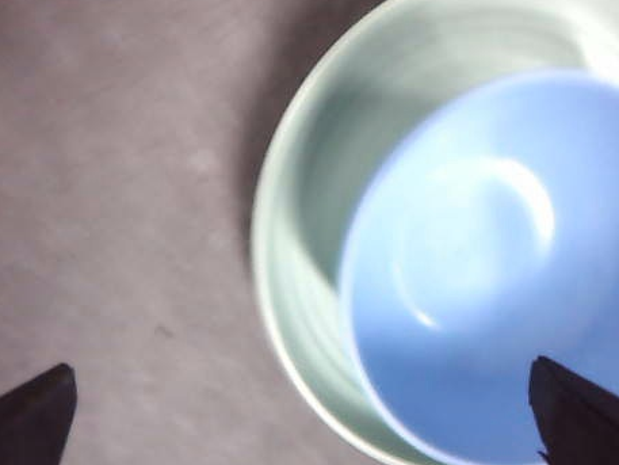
For the fingers to line up with the bowl at pixel x=526, y=271, the hand should shift 91 mm right.
The forward distance from the fingertips along the gripper's axis to the bowl at pixel x=526, y=271 is 130 mm.
